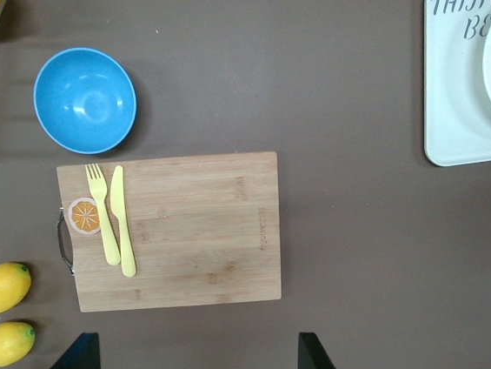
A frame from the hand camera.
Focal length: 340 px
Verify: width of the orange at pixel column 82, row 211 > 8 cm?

no

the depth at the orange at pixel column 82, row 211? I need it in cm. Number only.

50.7

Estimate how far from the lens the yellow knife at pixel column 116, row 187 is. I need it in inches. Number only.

19.7

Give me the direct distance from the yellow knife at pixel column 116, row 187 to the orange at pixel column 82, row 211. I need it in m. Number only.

0.065

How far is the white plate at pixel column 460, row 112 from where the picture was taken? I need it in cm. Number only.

50.3

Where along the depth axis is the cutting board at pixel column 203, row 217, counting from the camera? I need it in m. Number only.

0.515

